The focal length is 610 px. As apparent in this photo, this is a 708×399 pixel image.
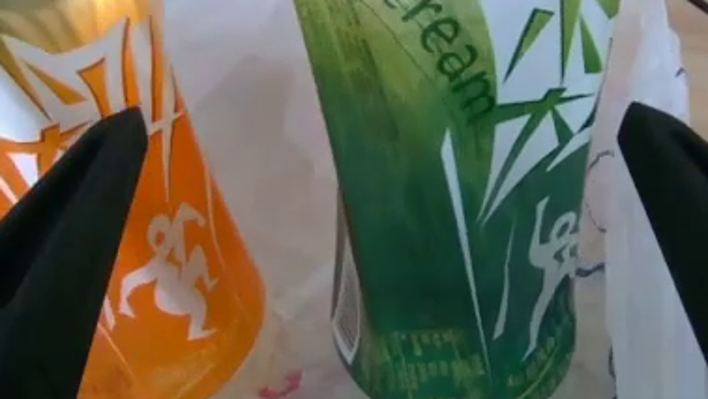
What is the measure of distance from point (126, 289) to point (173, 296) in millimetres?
12

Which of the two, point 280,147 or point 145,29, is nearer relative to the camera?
point 145,29

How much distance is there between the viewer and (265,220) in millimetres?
231

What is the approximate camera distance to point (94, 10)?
110mm

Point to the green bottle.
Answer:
[467,188]

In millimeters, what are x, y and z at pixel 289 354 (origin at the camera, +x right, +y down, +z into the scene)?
(-19, 47, 191)

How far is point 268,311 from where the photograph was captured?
0.203 m

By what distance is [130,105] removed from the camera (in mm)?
124

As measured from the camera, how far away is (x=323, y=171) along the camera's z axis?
0.809ft

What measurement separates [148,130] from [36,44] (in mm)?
30

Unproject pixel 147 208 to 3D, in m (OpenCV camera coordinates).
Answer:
(-0.047, 0.002, 0.139)

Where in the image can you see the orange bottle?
[8, 188]

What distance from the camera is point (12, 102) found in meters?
0.111

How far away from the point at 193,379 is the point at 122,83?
82 mm

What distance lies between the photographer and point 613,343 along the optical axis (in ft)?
0.603

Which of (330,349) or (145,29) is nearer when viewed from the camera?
(145,29)

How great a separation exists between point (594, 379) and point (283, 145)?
14.4cm

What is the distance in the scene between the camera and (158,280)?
14.8cm
